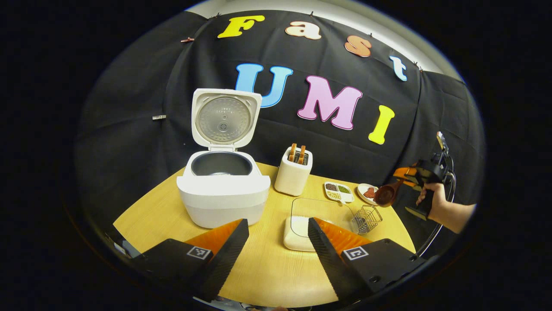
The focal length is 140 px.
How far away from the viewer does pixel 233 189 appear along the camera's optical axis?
0.257m

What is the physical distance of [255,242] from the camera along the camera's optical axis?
31.7 cm

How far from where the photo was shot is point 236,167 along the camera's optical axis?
0.491m

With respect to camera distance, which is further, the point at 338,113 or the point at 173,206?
the point at 338,113

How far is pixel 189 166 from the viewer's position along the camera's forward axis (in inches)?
14.20

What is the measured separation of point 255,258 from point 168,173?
912 mm

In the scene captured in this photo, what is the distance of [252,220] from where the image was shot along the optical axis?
33.3cm

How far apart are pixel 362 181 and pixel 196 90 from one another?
1115mm

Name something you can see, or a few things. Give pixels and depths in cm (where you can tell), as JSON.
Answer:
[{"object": "wooden spoon", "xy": [385, 195]}, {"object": "small wire basket", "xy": [366, 217]}, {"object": "white rice cooker", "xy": [222, 194], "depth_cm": 24.8}, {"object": "divided dish", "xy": [338, 191], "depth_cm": 62.1}, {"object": "white chopstick holder", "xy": [294, 176], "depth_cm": 51.6}]

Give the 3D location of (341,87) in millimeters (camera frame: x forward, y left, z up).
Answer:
(625, -364, 457)

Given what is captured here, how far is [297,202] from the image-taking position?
20.63 inches

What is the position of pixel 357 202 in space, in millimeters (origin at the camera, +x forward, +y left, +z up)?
(577, -399, -249)

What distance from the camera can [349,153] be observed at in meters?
0.789

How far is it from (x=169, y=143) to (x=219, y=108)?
639 mm

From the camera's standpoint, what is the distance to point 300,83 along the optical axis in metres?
0.650

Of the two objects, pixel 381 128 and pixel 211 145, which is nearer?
pixel 211 145

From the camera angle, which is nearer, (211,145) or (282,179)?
(211,145)

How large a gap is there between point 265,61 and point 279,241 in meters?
0.941
